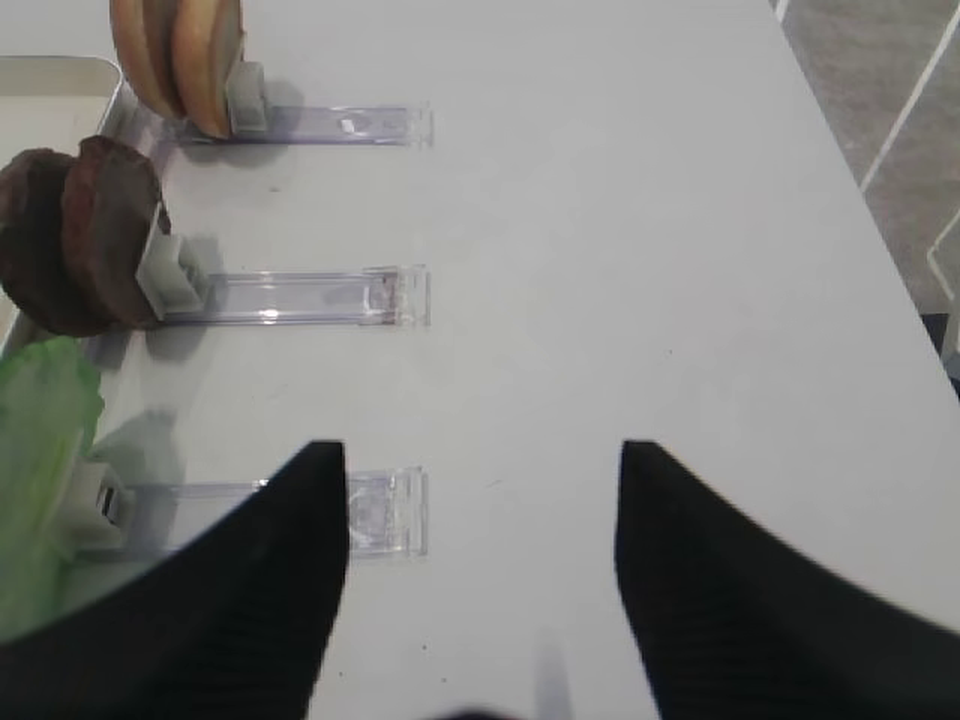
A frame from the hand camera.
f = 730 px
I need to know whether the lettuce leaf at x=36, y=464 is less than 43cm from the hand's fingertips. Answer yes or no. yes
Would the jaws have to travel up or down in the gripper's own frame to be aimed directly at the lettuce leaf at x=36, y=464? down
